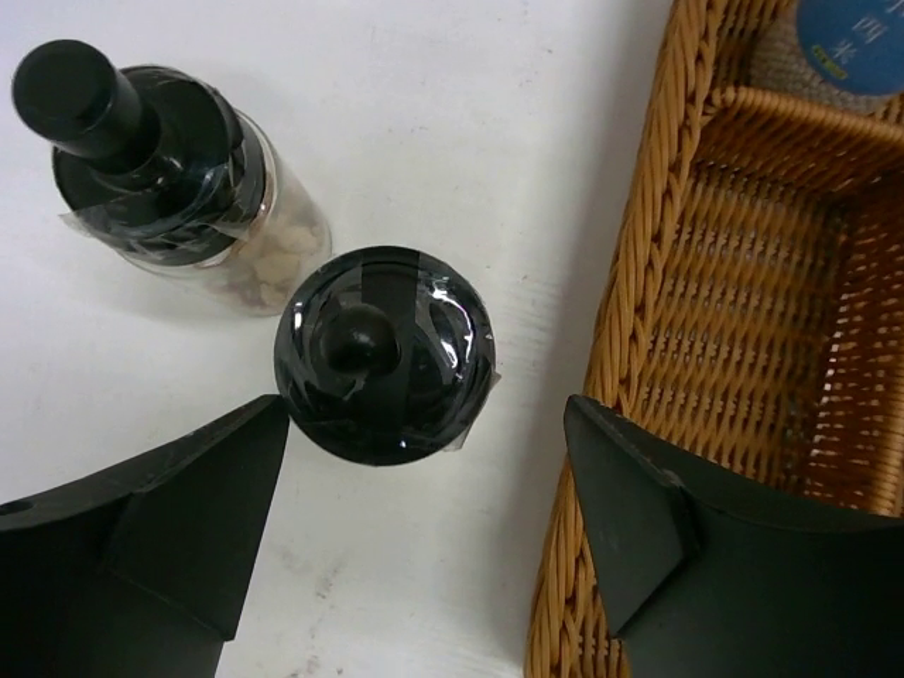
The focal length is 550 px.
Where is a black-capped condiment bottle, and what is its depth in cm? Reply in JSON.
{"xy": [167, 175], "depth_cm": 15.3}
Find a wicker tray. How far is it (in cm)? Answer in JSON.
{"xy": [749, 345], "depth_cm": 24.4}
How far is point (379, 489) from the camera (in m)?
0.257
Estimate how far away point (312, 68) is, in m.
0.277
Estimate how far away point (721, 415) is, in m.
0.243
